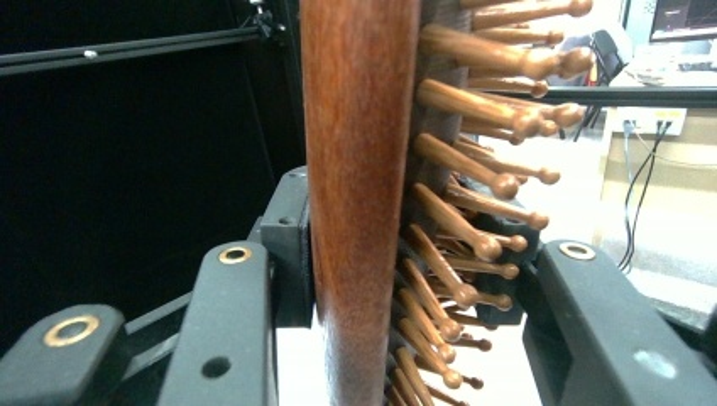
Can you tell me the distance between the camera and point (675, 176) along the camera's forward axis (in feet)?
3.824

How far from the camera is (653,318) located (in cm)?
6.0

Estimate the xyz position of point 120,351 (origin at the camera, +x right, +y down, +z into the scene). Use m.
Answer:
(-0.040, 0.025, 0.061)

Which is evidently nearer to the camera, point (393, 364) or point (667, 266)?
point (393, 364)

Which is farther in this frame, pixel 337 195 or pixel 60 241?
pixel 60 241

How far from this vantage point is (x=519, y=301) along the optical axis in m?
0.085

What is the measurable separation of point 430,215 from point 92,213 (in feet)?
3.957

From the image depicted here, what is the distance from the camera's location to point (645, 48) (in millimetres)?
1362

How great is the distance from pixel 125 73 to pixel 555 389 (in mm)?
1204

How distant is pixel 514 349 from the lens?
1.329ft

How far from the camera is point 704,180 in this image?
1.125 meters

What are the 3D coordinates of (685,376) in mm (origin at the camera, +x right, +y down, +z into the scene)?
(45, 24, 51)

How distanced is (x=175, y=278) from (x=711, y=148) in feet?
5.667

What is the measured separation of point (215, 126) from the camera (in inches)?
48.18

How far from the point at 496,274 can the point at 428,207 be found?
2.6cm

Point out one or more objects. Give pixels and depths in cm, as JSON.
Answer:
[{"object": "brush", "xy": [359, 170], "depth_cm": 6.0}, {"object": "wooden bristles", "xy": [474, 170], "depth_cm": 6.8}]

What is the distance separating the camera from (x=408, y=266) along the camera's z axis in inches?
3.31

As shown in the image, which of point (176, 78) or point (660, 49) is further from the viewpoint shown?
point (660, 49)
